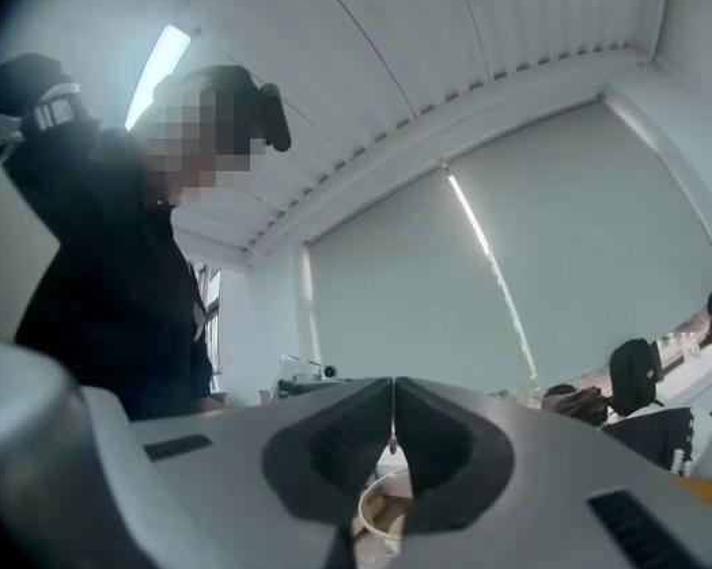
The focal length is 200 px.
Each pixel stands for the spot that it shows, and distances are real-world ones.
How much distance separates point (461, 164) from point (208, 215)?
2663mm

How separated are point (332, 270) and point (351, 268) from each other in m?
0.274

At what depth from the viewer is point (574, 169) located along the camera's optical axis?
2.823 ft

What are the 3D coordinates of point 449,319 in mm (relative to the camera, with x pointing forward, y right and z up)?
(1506, 728, -288)

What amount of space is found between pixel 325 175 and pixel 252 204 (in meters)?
0.853

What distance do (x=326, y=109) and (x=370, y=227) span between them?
44.16 inches

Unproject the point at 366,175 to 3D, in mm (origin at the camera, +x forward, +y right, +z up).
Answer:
(1737, 67, 985)

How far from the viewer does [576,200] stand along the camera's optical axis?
2.874 ft

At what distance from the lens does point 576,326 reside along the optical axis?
891 millimetres

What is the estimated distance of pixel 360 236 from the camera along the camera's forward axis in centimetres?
209.5

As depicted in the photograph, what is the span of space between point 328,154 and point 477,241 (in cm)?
150.5

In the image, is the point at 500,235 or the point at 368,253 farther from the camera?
the point at 368,253

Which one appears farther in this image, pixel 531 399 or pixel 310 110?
pixel 310 110

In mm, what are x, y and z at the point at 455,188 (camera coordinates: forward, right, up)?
(1478, 809, 814)

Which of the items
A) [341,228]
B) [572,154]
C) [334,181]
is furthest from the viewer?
[341,228]

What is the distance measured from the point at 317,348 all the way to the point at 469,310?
64.90 inches

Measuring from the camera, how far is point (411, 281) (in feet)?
5.721

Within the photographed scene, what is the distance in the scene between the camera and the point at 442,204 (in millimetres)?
1565

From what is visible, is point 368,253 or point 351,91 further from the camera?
point 368,253

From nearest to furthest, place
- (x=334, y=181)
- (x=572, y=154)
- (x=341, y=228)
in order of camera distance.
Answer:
1. (x=572, y=154)
2. (x=334, y=181)
3. (x=341, y=228)

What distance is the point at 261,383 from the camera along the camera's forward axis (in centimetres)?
235.4

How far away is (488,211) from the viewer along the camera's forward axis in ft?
4.287

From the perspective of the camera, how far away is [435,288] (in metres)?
1.603
